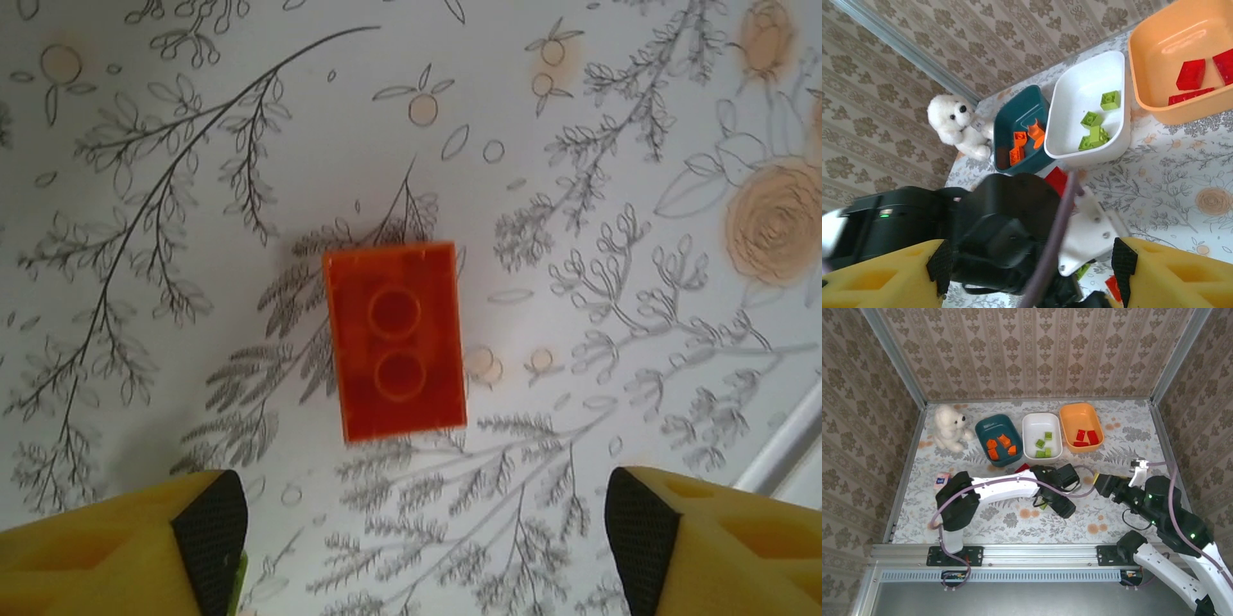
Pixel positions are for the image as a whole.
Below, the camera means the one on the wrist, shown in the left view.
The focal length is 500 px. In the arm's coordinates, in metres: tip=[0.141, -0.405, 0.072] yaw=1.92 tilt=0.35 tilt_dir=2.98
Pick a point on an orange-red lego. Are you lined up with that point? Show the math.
Orange-red lego: at (393, 340)
Where the gripper would land: (400, 425)
Offset right in the image: about 0.000 m
Offset up in the image: about 0.022 m
Image right, in the arm's axes = (cos(yaw), sin(yaw)) = (cos(1.92), sin(1.92)) = (-0.342, 0.940)
Image up, in the arm's axes = (-sin(yaw), cos(yaw)) = (-0.940, -0.342)
Move = offset right * image right + offset up * image up = 0.000 * (-0.342, 0.940) + 0.022 * (-0.940, -0.342) = (-0.021, -0.008) m
New position = tip + move = (0.141, -0.405) + (-0.021, -0.008) = (0.120, -0.413) m
Distance to move = sqrt((-0.021)^2 + (-0.008)^2) = 0.022 m
Lined up (within 0.02 m)? 0.022 >= 0.02, so no
